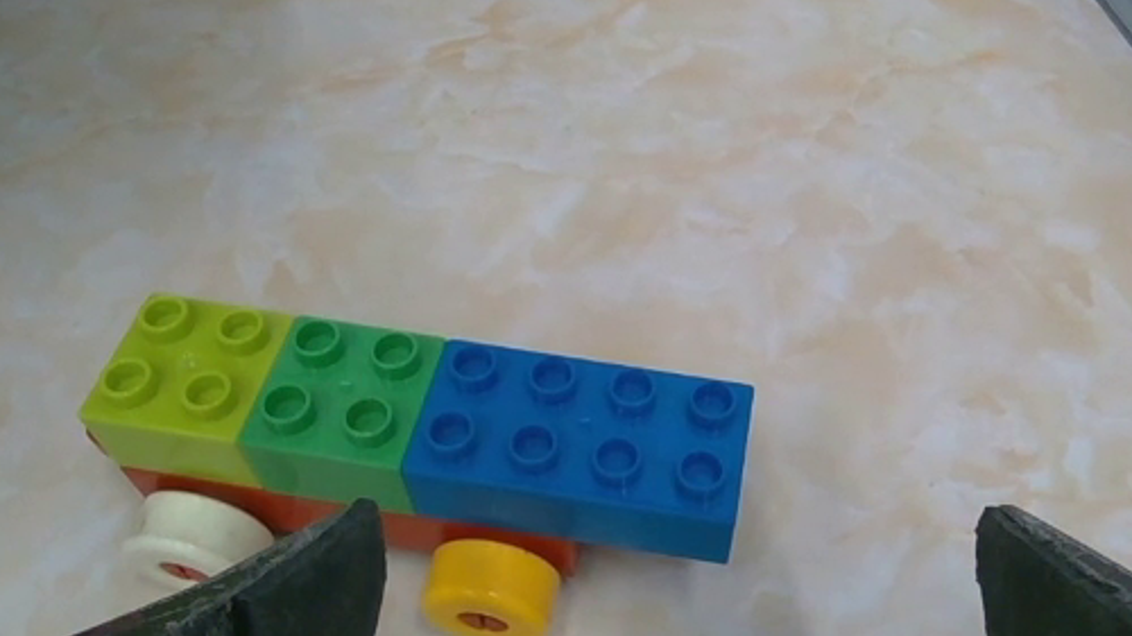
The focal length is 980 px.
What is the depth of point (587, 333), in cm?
26.4
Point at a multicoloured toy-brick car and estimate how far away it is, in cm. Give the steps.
Location: (270, 415)
Edge pixels: (89, 430), (733, 531)
Apparent size = sqrt((733 - 89)**2 + (531 - 430)**2) = 652 px
True size ~ 12.6 cm
Distance from the camera = focal length * true size / apparent size = 980 * 12.6 / 652 = 18.9 cm
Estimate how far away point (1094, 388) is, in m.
0.265
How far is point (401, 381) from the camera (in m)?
0.195
